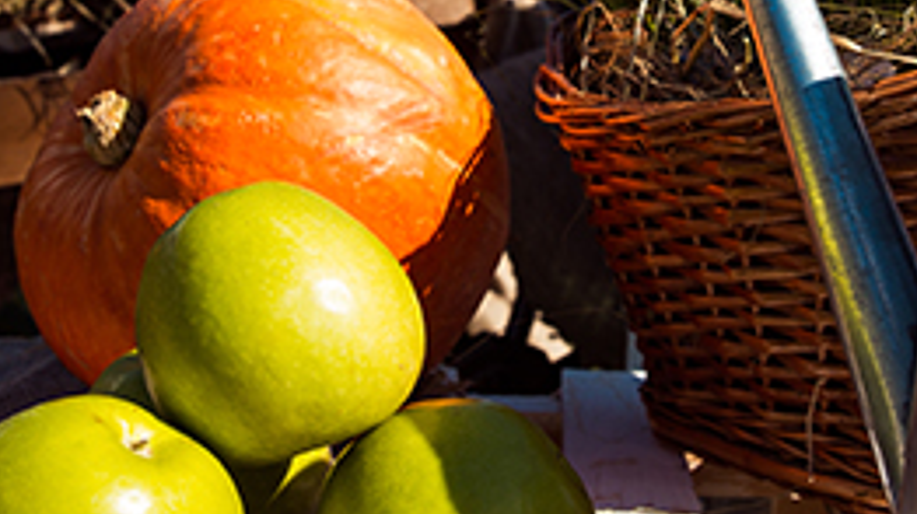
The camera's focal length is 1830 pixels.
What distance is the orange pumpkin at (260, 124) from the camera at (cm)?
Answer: Approx. 71.6 centimeters.
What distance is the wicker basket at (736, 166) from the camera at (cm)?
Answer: Approx. 62.2 centimeters.
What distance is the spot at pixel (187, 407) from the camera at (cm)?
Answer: Approx. 54.6 centimeters.
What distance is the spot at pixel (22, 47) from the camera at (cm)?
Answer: Approx. 100.7 centimeters.
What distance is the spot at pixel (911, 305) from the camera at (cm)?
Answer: Approx. 51.7 centimeters.
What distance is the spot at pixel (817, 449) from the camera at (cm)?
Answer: Approx. 64.2 centimeters.
